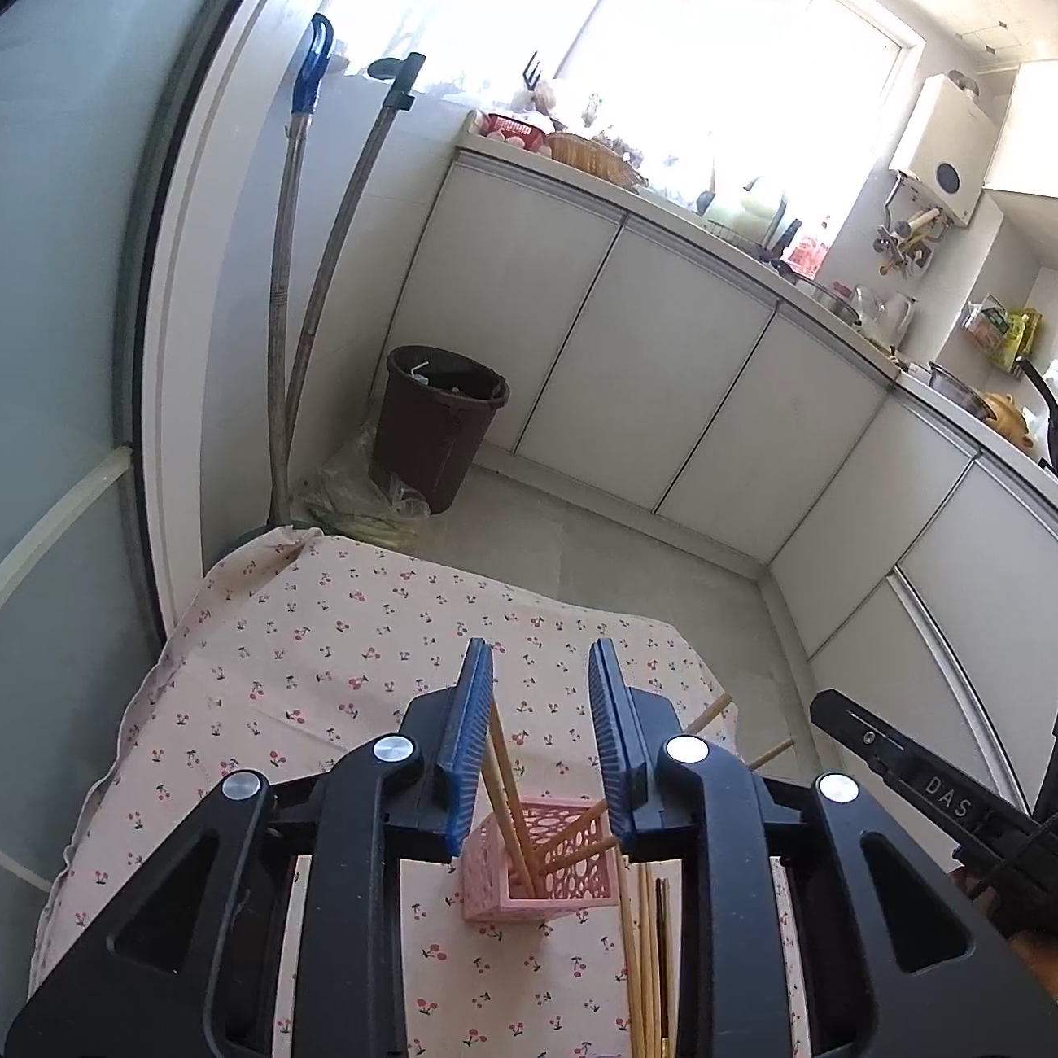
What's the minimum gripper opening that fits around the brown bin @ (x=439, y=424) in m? I'd put it at 0.217m.
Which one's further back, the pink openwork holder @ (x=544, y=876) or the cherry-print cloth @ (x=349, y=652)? I think the cherry-print cloth.
